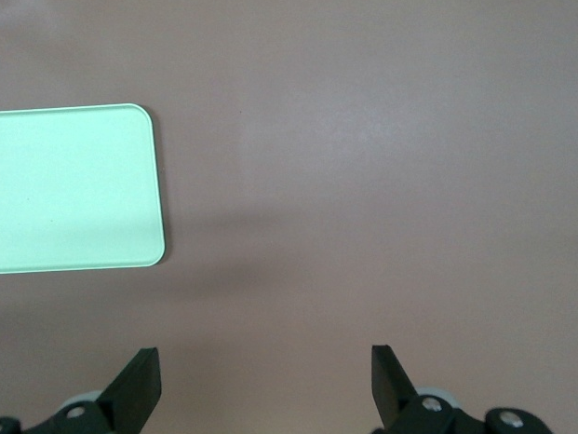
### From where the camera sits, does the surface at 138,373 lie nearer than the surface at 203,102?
yes

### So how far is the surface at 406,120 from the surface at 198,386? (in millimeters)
Approximately 581 millimeters.

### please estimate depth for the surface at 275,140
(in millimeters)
That's 584 millimeters.

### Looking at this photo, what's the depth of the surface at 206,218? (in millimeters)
Approximately 603 millimeters.

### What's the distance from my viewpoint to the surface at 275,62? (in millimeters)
It's roughly 567 millimeters from the lens.

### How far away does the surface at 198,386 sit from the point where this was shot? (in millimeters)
643 millimeters, roughly.

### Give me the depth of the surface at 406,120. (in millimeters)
Roughly 575 millimeters from the viewpoint.

